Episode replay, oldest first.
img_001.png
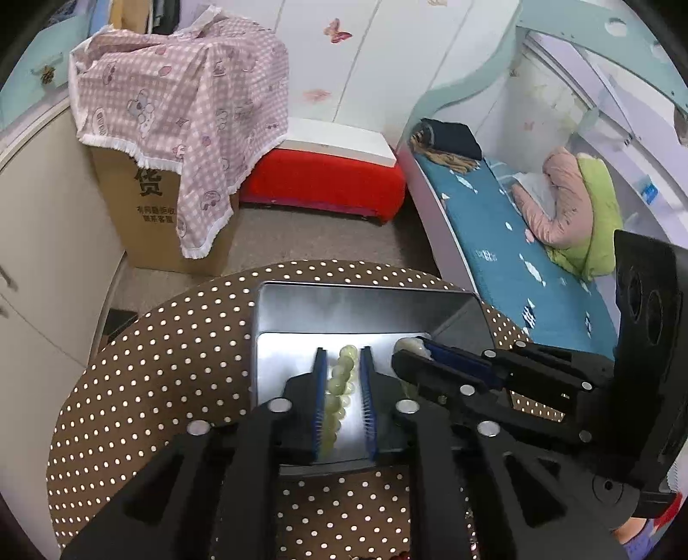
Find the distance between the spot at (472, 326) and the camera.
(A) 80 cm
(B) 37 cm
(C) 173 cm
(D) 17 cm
(D)
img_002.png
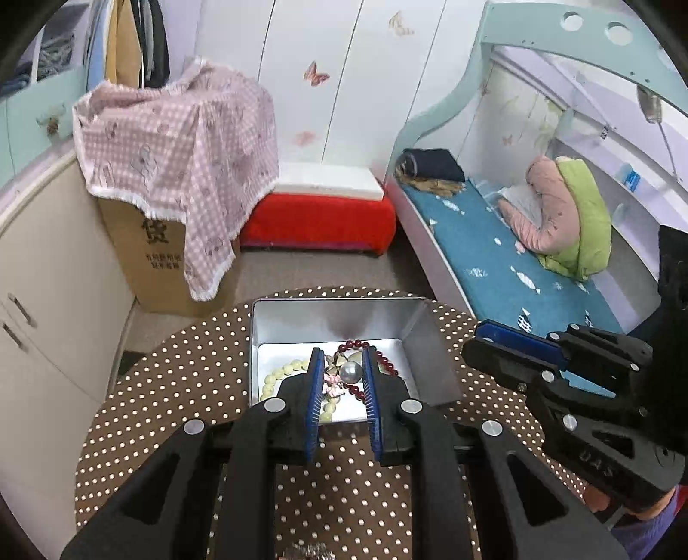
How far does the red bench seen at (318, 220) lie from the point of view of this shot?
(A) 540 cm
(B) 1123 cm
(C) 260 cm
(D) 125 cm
(D)
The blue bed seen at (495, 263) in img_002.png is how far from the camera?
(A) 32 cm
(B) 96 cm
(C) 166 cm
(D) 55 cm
(B)
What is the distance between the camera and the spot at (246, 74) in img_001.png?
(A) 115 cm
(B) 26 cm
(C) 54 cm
(C)
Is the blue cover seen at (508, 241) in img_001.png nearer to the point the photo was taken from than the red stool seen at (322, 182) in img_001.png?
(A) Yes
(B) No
(A)
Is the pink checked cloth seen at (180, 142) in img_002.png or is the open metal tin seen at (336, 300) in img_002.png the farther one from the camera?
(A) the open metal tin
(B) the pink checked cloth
(B)
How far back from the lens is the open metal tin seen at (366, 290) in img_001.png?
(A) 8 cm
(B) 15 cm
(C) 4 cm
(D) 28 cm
(B)
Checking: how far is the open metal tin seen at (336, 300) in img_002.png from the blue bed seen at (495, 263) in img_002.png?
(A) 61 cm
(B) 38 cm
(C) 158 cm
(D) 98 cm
(D)
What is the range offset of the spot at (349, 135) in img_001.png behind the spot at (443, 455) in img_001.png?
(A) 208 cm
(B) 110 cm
(B)
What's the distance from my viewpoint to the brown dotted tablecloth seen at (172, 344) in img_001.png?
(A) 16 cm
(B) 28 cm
(A)
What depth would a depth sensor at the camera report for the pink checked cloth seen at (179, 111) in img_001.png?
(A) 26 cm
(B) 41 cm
(B)
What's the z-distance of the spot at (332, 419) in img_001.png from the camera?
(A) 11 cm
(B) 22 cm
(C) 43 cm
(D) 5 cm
(A)
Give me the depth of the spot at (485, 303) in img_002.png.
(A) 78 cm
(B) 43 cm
(A)
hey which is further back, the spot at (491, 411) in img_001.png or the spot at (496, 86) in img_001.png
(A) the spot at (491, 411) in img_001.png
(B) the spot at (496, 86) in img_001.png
(B)
